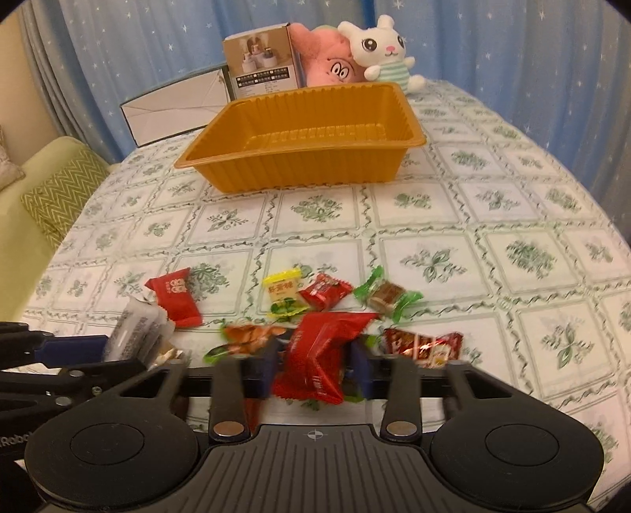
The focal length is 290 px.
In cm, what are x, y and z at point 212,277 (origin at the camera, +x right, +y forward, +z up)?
(-9.2, 25.5, -0.4)

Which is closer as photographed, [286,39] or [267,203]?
[267,203]

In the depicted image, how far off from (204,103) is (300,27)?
250mm

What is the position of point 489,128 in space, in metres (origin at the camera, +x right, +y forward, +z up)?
(0.279, 0.369, 0.232)

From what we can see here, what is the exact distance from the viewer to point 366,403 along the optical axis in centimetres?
16.5

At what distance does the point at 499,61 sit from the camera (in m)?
0.52

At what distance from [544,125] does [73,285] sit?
3.634ft

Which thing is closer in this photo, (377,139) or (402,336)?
(402,336)

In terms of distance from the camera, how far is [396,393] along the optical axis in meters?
0.07

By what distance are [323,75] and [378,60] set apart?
0.11 meters

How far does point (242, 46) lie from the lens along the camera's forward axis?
0.43 m

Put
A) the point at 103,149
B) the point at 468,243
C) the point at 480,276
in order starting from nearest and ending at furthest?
the point at 480,276 → the point at 468,243 → the point at 103,149

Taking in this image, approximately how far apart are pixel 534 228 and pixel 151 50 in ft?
3.87

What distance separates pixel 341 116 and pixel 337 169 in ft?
0.56

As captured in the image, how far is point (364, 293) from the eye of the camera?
0.21m

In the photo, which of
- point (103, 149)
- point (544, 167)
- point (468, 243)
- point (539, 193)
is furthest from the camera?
point (103, 149)

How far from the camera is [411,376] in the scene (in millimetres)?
80

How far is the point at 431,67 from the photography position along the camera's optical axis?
57.8 centimetres

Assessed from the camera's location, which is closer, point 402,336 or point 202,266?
point 402,336

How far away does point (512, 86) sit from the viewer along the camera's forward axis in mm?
555

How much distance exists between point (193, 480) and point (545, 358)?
0.22 m

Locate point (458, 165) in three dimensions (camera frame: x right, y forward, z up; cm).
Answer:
(17.6, 31.4, 13.1)

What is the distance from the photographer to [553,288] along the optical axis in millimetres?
186
